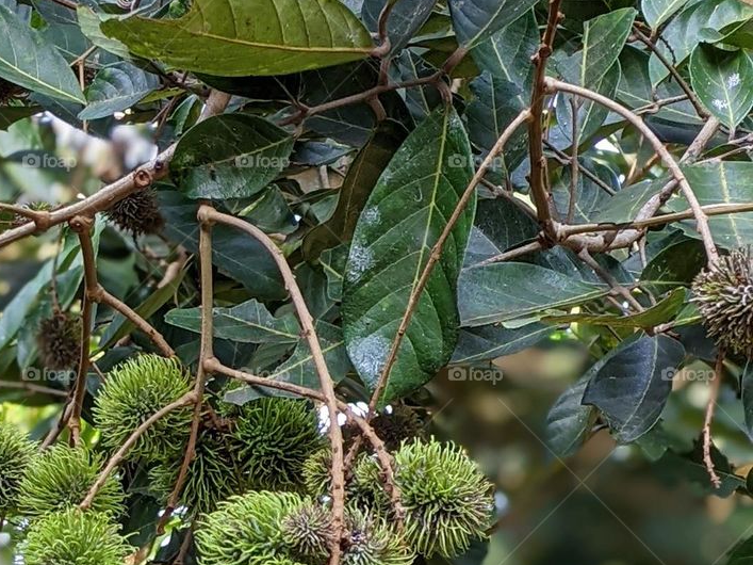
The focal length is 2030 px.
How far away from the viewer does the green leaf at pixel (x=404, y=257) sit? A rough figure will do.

Depth: 81 cm.

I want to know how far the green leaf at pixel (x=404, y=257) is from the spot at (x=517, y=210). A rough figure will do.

Around 9 cm.

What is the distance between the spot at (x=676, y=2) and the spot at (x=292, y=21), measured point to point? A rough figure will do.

Estimated: 23 cm.

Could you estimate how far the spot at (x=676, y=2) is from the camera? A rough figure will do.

Close to 91 cm.

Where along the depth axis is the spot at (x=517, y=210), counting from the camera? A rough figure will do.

It's about 87 cm away.

